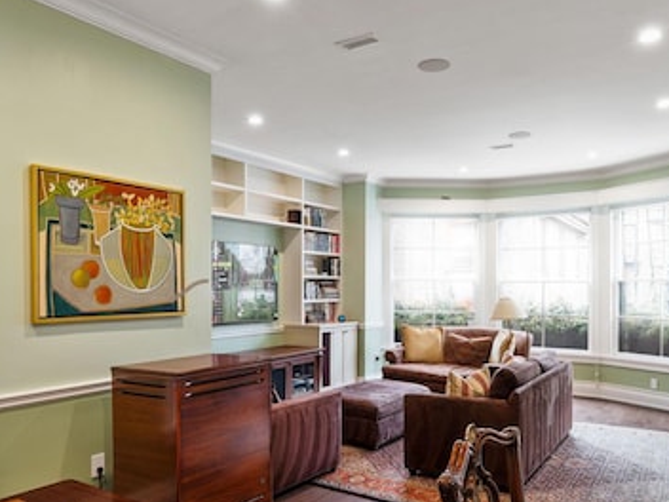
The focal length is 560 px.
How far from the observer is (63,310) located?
283 centimetres

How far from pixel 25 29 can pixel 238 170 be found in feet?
11.6

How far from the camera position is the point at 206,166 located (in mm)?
3649

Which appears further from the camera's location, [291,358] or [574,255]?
[574,255]

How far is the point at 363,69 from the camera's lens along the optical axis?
3.90 m

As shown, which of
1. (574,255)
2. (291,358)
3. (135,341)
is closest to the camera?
(135,341)

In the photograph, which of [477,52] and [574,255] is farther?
[574,255]

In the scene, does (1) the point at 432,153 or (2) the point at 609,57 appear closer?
(2) the point at 609,57

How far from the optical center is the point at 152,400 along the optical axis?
2.62 meters

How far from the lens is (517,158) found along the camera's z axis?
20.8 feet

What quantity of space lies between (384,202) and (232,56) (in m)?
4.32

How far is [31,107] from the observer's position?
2799 millimetres

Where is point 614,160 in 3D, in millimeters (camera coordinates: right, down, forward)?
(3244, -1023, 6391)

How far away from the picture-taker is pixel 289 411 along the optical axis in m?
3.60

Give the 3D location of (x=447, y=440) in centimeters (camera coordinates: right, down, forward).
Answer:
(80, 134, 381)

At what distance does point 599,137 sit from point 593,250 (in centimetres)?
193

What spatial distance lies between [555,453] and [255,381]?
2.89m

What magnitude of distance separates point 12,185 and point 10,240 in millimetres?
254

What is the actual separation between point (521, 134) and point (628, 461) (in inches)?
120

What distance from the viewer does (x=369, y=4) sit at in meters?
3.02

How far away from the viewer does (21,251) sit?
8.94 ft

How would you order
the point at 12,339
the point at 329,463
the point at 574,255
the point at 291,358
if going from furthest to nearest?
1. the point at 574,255
2. the point at 291,358
3. the point at 329,463
4. the point at 12,339

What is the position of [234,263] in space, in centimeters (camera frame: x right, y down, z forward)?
(-109, 16, 623)
